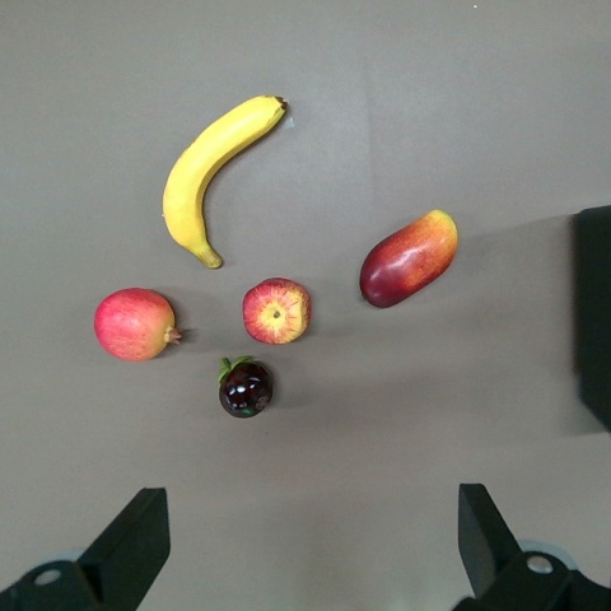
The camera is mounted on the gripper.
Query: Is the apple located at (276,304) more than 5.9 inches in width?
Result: nope
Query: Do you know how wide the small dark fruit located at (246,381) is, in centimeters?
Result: Edge to edge, the small dark fruit located at (246,381) spans 5.7 centimeters.
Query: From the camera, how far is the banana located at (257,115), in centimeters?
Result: In camera coordinates, the banana located at (257,115) has a depth of 48.4 centimeters.
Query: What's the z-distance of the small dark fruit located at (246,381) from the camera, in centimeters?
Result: From the lens, the small dark fruit located at (246,381) is about 52.5 centimeters away.
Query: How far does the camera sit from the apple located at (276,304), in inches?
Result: The apple located at (276,304) lies at roughly 19.5 inches from the camera.
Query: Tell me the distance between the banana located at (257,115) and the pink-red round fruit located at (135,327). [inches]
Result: The vector from the banana located at (257,115) to the pink-red round fruit located at (135,327) has a length of 9.6 inches.
